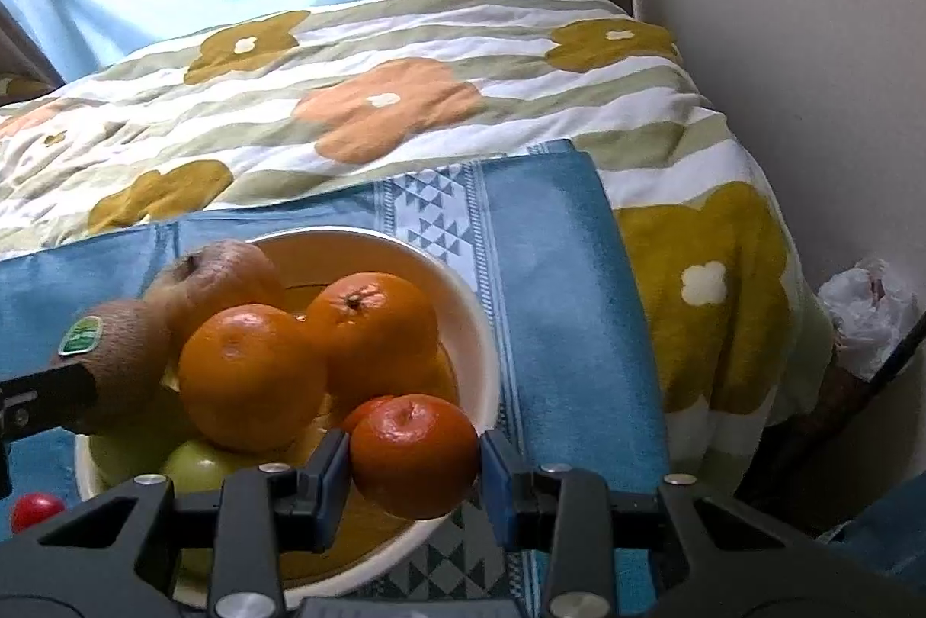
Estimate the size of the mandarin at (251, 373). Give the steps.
True size ≈ 5.6 cm
Endpoints: (251, 304), (251, 452)
Size in the image = 452 − 304 = 148 px
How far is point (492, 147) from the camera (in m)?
0.717
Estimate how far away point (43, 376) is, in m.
0.155
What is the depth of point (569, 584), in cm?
6.2
